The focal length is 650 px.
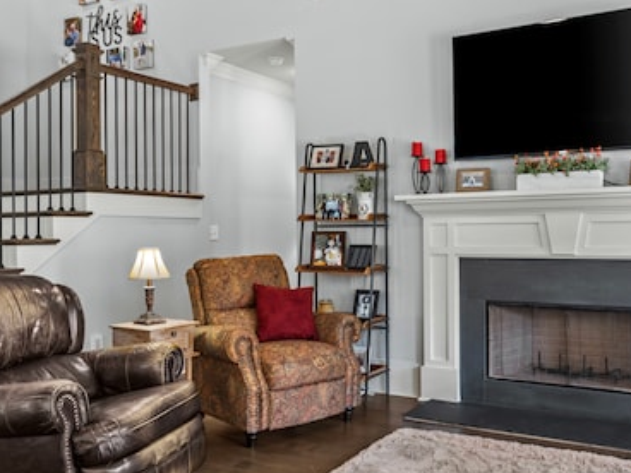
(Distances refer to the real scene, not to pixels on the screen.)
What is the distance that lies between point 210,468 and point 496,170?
2497 mm

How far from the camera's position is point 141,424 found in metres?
2.61

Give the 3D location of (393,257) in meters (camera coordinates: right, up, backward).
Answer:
(0.56, -0.15, -4.59)

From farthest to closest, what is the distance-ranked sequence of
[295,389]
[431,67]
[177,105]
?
[177,105]
[431,67]
[295,389]

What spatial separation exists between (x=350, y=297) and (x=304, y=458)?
1680 mm

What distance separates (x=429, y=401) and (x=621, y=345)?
1270 millimetres

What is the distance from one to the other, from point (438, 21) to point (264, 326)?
7.70 feet

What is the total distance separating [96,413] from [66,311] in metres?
0.80

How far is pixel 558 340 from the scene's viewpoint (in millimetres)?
4012

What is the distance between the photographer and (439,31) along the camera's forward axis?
4.39 metres

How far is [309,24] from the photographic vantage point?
196 inches

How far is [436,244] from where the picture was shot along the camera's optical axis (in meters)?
4.32

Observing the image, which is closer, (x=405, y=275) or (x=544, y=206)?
(x=544, y=206)

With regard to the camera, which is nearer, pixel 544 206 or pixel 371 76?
pixel 544 206

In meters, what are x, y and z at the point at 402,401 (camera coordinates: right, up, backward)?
(0.59, -1.12, -4.37)

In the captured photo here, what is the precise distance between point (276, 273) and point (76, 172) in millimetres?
1578

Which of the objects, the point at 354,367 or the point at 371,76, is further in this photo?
the point at 371,76

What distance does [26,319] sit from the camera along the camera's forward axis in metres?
3.03

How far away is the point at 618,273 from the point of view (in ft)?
12.2

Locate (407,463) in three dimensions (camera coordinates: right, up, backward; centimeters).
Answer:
(45, -111, -314)

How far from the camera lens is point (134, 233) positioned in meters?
4.98

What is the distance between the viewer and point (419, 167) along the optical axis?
433 centimetres

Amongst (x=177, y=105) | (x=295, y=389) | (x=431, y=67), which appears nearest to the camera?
(x=295, y=389)
